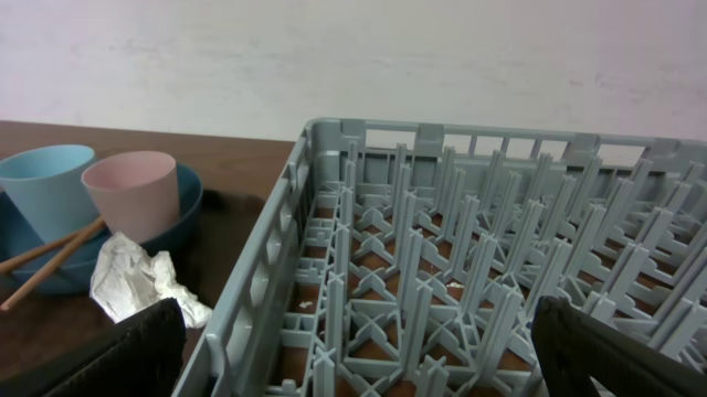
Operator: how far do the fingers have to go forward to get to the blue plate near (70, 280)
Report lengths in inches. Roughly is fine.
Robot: 6 inches.
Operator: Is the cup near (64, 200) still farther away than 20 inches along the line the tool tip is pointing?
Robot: No.
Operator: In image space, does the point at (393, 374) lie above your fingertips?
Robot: No.
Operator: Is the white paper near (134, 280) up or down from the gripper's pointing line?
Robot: Down.
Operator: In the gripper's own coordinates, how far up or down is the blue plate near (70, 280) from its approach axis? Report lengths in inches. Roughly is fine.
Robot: Down 4 inches.
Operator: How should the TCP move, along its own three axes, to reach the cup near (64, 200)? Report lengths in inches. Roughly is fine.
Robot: Left 10 inches, then down 3 inches, then forward 9 inches.
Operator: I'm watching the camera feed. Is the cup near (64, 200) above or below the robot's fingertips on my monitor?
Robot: Above.
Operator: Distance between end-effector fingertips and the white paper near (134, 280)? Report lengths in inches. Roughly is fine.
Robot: 10 inches.
